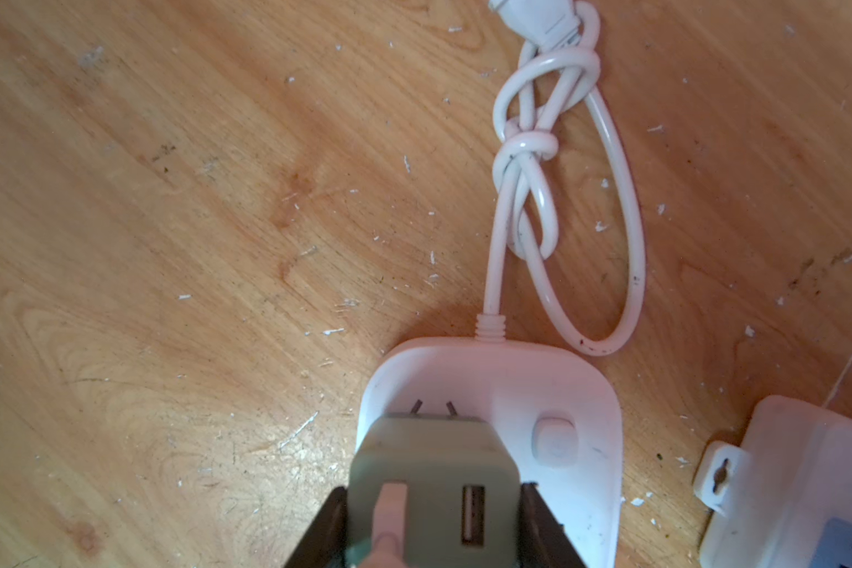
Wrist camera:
### How far should the end effector advance along its axis to be level with the long power strip at (838, 547)?
Approximately 0.019 m

### what's the in-plane offset to the long power strip at (838, 547) from the tool tip's line
Right: 0.149 m / down: 0.052 m

